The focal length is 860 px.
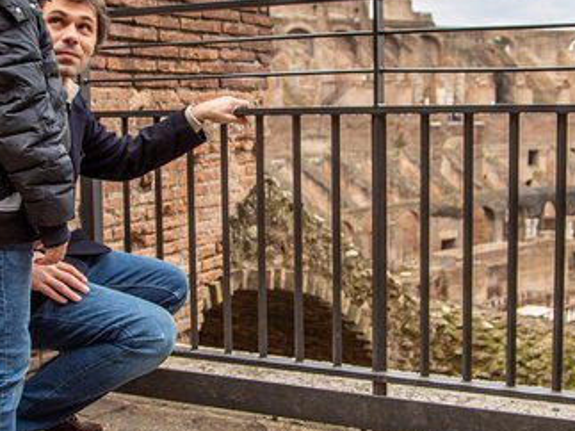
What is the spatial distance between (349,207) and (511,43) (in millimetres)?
22908

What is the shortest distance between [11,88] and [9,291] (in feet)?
1.97

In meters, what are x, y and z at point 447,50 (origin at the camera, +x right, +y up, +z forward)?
(7.86, 8.09, 41.91)

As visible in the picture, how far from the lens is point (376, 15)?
10.8 ft

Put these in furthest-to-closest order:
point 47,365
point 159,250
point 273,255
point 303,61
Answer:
point 303,61, point 273,255, point 159,250, point 47,365

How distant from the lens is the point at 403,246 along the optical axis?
2656cm

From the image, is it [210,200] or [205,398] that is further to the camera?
[210,200]

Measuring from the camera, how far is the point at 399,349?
396 inches

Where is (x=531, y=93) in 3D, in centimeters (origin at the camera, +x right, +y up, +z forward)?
(1221, 612, 4289)

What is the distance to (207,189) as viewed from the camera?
20.2 feet

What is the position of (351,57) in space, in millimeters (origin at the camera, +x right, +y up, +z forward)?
(2909, 7158, 38758)

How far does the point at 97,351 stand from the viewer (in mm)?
2828

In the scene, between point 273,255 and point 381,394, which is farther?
point 273,255

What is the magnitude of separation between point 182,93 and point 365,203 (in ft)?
68.2

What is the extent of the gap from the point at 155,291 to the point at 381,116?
1117 millimetres

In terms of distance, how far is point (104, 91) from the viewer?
17.0 ft

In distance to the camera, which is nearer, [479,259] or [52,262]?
[52,262]

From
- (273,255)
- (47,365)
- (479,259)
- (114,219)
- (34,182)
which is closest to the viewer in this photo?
(34,182)

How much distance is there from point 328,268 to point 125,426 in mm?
6908

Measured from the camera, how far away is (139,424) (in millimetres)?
3621

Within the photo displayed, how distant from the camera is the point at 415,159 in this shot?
30.0 metres

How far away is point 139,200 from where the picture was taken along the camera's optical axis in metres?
5.65

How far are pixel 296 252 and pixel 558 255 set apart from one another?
1.10 metres
